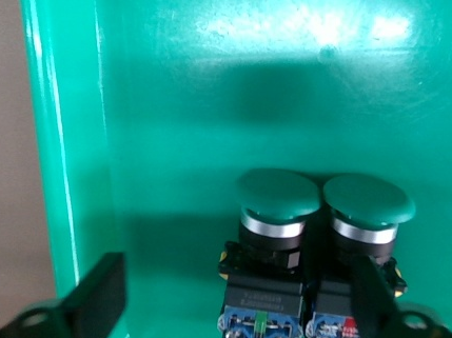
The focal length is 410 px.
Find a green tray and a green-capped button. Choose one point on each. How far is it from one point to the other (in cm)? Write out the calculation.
Green tray: at (387, 22), depth ≈ 18.1 cm
Green-capped button: at (368, 201), depth ≈ 17.4 cm
Offset in the image plane ≈ 7.9 cm
Depth offset = 18.1 - 17.4 = 0.7 cm
Distance = √(offset in the image plane² + depth offset²) = √(7.9² + 0.7²) = 7.9 cm
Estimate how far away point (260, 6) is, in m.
0.182
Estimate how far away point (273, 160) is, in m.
0.193
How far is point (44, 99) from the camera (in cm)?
16.9
